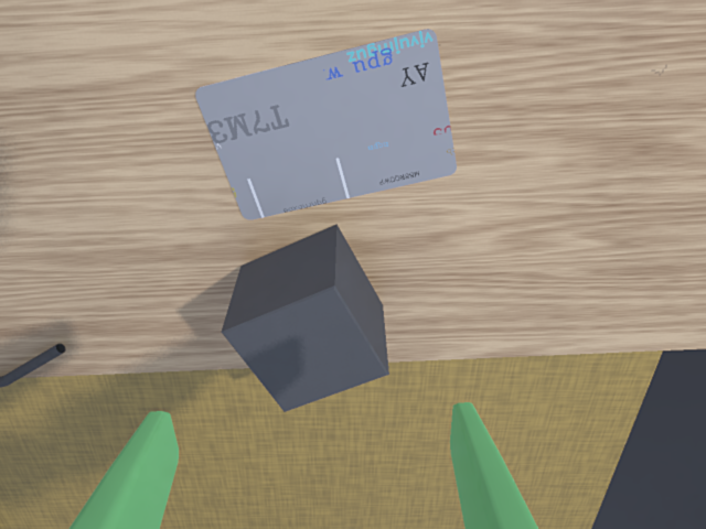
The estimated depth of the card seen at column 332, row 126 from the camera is twenty centimetres.
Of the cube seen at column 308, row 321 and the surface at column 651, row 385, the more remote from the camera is the surface at column 651, row 385.
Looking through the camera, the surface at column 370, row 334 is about twenty-one centimetres away.
